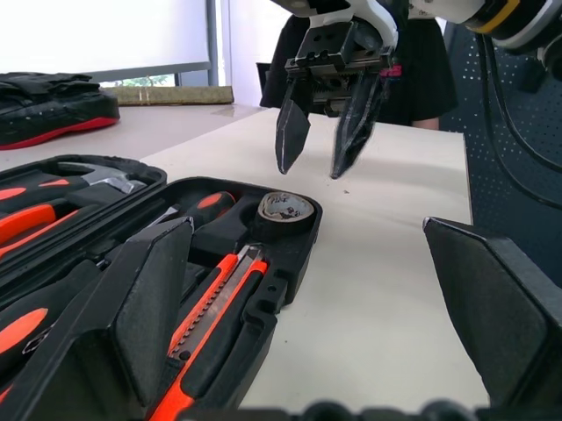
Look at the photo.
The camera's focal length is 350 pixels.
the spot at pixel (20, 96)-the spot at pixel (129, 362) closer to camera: spot at pixel (129, 362)
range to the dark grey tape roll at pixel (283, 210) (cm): 26.9
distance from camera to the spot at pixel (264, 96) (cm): 93.5
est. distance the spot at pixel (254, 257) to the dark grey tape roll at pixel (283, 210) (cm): 5.7
